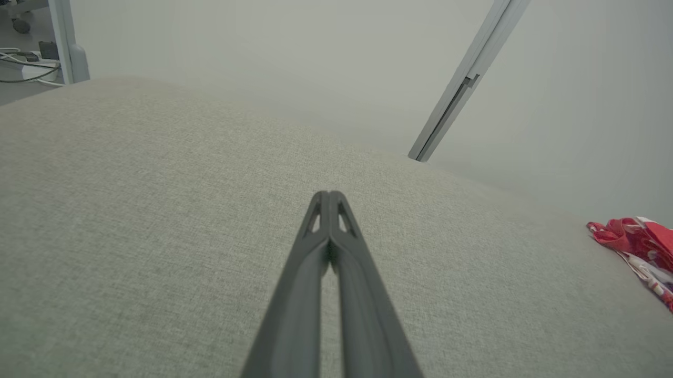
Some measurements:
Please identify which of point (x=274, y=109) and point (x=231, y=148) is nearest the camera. Point (x=231, y=148).
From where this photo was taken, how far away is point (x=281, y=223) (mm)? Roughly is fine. ~230 millimeters.
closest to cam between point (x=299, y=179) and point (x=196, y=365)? Point (x=196, y=365).
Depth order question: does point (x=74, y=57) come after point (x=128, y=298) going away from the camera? Yes.
